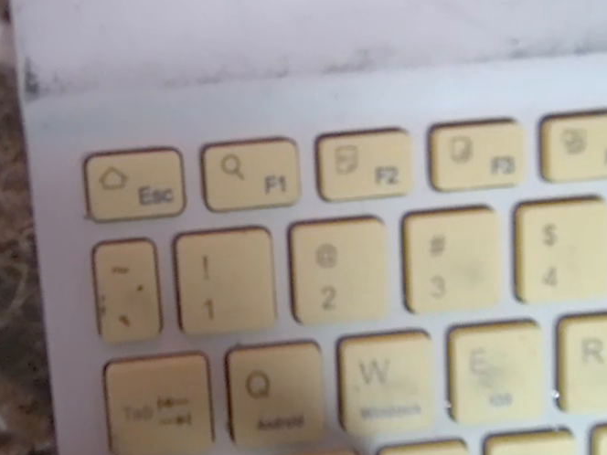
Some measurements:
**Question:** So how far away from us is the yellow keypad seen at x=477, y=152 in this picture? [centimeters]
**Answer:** 8.7 cm

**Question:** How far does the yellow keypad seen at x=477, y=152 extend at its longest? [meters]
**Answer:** 0.014 m

